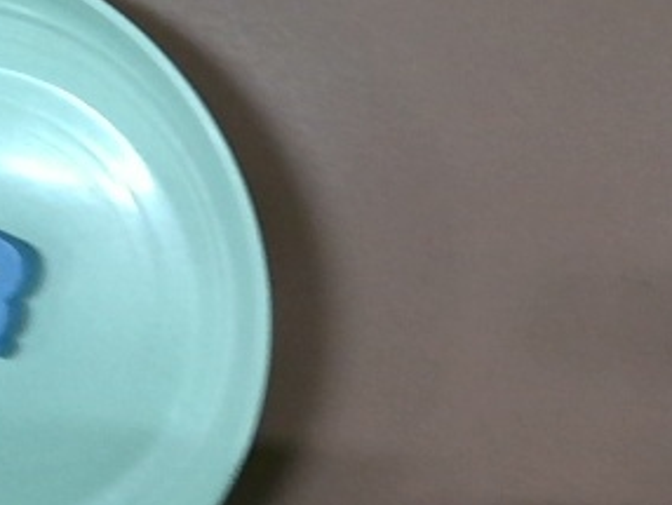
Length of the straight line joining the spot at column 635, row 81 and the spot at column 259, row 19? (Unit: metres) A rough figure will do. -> 0.11
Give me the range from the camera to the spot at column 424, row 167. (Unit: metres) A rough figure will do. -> 0.27
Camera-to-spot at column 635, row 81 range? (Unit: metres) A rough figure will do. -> 0.25
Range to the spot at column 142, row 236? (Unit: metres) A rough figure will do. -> 0.28
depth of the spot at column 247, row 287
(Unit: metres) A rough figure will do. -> 0.26
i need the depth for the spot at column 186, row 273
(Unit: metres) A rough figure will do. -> 0.28
